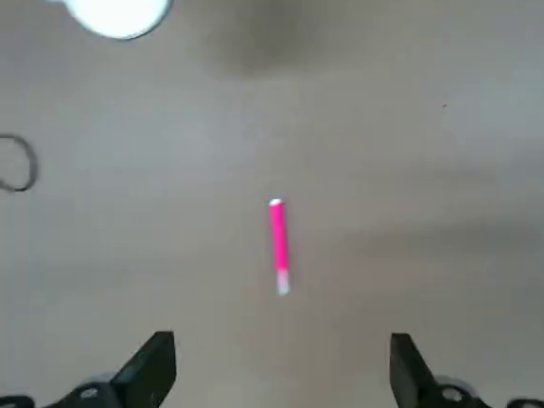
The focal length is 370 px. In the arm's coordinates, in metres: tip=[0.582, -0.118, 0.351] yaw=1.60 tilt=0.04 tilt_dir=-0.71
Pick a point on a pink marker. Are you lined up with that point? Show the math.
Pink marker: pixel (276, 204)
Going straight down, the gripper lands at: (309, 215)
Gap right in the image ≈ -0.045 m
Gap up in the image ≈ 0.016 m
Image right, in the arm's axes = (cos(yaw), sin(yaw)) = (cos(1.60), sin(1.60)) = (-0.029, 1.000)
Image up, in the arm's axes = (-sin(yaw), cos(yaw)) = (-1.000, -0.029)
Move = gap right × image right + gap up × image up = -0.045 × (-0.029, 1.000) + 0.016 × (-1.000, -0.029) = (-0.015, -0.045) m
New position = tip + move = (0.582, -0.118) + (-0.015, -0.045) = (0.567, -0.163) m
Distance to move = √((-0.015)² + (-0.045)²) = 0.047 m
Lined up (within 0.02 m)? 0.047 ≥ 0.02, so no
